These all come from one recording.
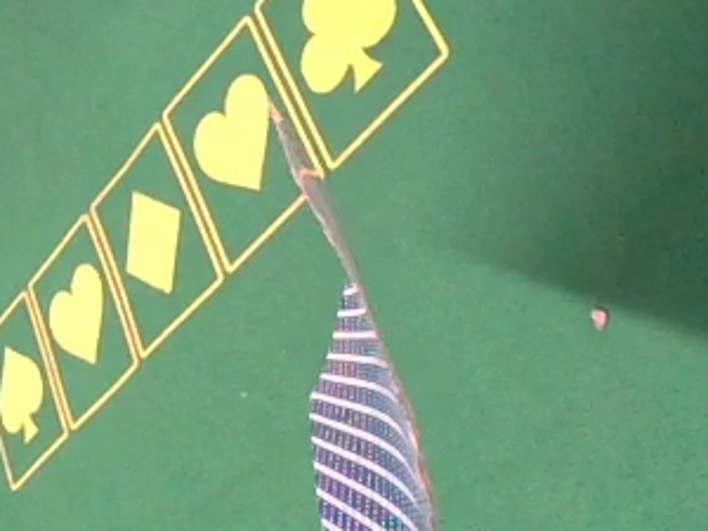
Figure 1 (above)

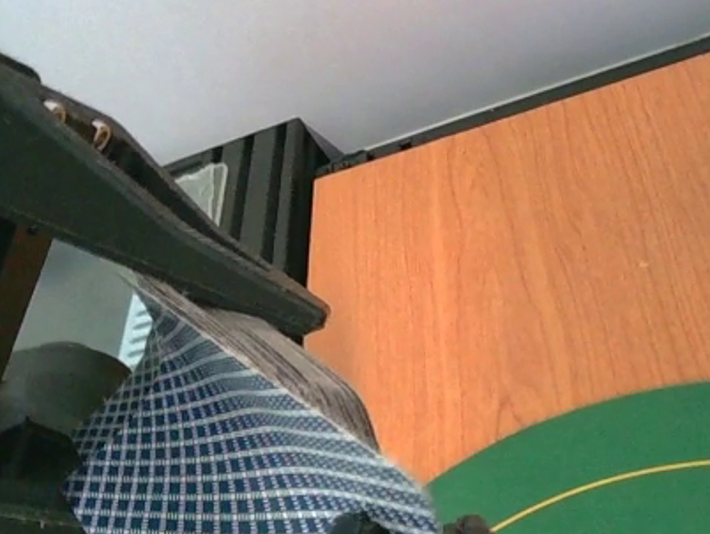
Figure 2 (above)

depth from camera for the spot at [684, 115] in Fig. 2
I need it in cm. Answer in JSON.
{"answer_cm": 37.9}
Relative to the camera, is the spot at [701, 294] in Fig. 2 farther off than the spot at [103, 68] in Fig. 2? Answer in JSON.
{"answer": false}
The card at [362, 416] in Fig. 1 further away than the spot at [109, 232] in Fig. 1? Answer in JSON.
{"answer": false}
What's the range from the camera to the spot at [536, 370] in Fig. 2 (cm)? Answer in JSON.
{"answer_cm": 33.6}
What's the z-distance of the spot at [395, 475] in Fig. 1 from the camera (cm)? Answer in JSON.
{"answer_cm": 11.0}
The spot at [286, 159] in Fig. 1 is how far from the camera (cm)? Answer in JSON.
{"answer_cm": 23.6}
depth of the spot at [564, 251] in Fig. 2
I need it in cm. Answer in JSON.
{"answer_cm": 36.7}
